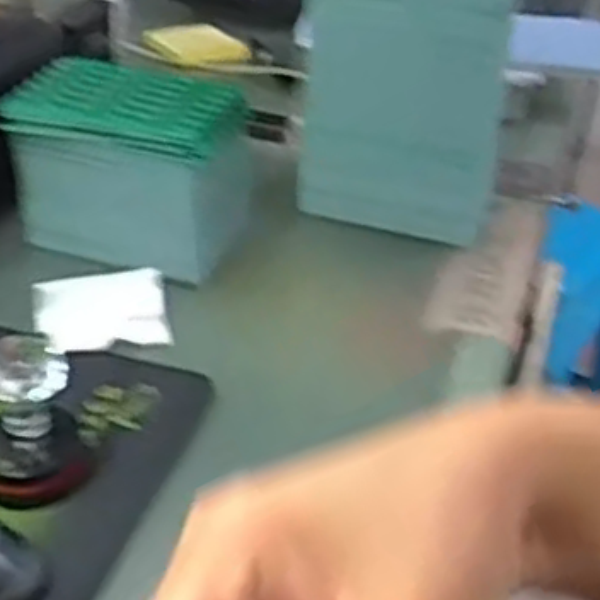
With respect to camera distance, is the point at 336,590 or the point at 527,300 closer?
the point at 336,590

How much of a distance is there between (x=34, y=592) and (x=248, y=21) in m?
0.76

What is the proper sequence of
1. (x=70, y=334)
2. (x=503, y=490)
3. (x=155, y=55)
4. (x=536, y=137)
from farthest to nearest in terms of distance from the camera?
(x=155, y=55), (x=536, y=137), (x=70, y=334), (x=503, y=490)

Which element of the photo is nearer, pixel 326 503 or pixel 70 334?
pixel 326 503

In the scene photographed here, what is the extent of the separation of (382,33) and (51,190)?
24.2 centimetres

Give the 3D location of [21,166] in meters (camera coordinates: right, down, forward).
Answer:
(-0.184, -0.088, 0.671)

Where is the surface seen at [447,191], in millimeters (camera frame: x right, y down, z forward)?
(104, -77, 723)

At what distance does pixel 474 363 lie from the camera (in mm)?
641

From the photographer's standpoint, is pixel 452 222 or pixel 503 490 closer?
pixel 503 490

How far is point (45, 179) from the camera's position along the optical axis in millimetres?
666

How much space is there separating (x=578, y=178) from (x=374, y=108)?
1615mm

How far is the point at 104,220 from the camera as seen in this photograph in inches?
26.44

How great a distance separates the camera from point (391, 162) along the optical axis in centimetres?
72.0

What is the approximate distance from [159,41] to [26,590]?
70.5 cm

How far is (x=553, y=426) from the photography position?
0.894 feet

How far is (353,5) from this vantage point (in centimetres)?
66.8

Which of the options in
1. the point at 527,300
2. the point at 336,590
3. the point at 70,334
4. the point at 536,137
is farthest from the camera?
the point at 536,137

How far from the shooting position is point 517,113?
36.42 inches

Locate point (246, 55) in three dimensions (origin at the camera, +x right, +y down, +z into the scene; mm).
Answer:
(-55, -249, 1026)

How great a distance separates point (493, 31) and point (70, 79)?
285mm

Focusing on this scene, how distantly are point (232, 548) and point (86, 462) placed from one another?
303 millimetres

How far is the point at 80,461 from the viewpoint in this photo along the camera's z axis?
0.52m

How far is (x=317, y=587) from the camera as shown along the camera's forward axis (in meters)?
0.23
